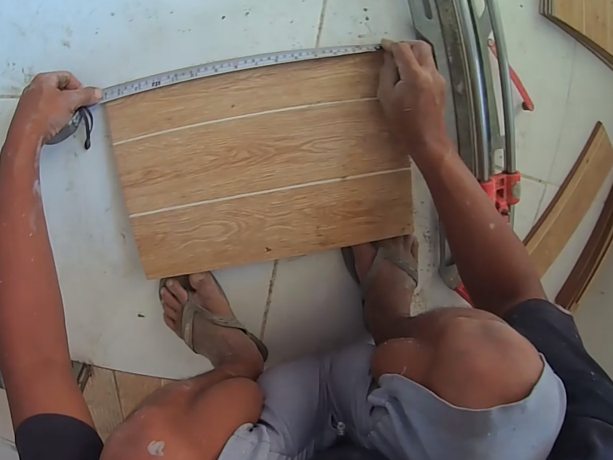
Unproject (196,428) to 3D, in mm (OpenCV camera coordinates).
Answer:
(-75, 142, 213)

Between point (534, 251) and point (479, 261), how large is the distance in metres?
0.374

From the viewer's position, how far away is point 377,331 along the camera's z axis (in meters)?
0.544

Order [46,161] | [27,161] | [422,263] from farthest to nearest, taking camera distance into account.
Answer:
[422,263]
[46,161]
[27,161]

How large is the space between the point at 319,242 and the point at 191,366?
0.359m

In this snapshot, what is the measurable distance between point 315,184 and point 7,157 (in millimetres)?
386

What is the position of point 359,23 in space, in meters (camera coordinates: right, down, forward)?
(0.078, -0.281, 0.418)

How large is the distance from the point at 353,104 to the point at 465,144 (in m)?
0.191

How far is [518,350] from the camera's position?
7.25 inches

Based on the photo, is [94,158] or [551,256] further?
[551,256]

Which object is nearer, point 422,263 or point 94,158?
point 94,158

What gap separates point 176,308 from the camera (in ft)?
1.667

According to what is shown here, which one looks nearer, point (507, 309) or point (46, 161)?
point (507, 309)

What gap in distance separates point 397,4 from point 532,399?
483mm

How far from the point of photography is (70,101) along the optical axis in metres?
0.324

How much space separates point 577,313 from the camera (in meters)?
0.722

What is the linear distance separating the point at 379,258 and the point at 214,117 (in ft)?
1.023

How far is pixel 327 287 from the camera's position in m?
0.568

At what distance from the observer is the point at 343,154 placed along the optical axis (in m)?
0.469

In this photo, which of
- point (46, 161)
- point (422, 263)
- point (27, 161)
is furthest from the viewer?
point (422, 263)

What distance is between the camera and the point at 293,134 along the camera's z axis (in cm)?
44.8

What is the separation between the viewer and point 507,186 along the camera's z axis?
46.3 cm

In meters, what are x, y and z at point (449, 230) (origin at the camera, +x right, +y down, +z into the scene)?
(0.175, 0.001, 0.407)
